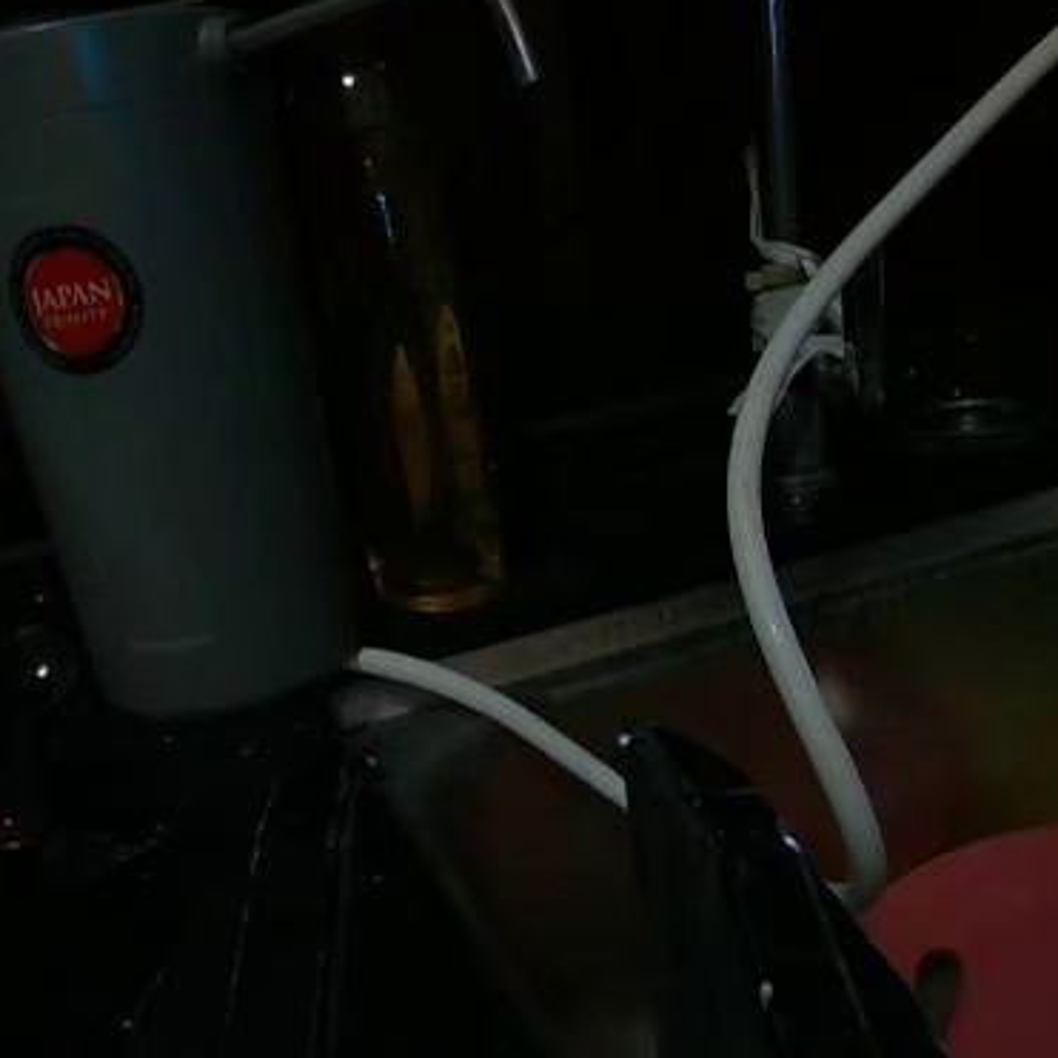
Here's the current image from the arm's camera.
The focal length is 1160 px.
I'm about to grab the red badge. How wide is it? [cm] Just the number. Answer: 4.4
